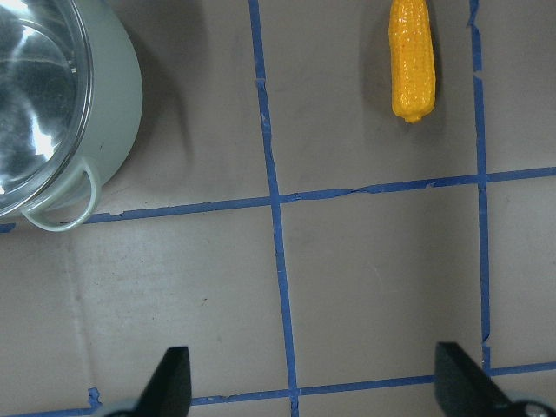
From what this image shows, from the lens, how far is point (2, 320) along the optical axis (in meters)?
0.47

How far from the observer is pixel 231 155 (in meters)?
0.45

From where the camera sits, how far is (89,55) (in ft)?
1.01

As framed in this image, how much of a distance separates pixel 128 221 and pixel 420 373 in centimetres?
39.2

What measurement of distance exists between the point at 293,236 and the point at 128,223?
0.19 meters

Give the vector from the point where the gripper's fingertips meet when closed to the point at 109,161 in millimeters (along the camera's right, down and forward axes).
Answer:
(-176, -103, 223)

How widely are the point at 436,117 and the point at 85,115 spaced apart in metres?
0.35

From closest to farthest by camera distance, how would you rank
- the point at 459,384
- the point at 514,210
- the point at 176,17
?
1. the point at 459,384
2. the point at 176,17
3. the point at 514,210

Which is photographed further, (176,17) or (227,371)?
(227,371)

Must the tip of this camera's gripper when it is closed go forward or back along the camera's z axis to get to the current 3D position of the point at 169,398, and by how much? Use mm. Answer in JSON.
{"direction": "back", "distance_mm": 40}

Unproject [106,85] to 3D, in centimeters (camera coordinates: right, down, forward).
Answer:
(-14.6, -9.9, 33.0)

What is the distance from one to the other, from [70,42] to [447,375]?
41.8cm

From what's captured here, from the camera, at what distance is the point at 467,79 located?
438 millimetres

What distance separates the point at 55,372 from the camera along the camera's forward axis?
0.48m

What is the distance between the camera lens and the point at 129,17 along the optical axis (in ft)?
1.40

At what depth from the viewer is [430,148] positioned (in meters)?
0.45

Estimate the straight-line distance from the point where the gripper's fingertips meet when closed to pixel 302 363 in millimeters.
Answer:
350

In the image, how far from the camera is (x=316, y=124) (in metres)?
0.44

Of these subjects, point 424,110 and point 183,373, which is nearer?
point 183,373

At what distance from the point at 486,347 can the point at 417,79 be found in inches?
12.89

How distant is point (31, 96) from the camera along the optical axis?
399mm

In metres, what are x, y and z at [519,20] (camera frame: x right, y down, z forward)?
(0.255, -0.200, 0.430)

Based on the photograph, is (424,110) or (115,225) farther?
(115,225)

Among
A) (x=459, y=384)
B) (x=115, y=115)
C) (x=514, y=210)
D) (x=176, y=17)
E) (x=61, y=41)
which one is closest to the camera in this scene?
(x=459, y=384)

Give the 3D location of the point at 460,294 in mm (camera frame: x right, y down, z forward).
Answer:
(209, 104, 473)

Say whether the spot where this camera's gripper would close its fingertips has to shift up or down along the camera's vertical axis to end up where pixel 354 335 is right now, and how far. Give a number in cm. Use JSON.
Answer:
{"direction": "down", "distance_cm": 9.5}
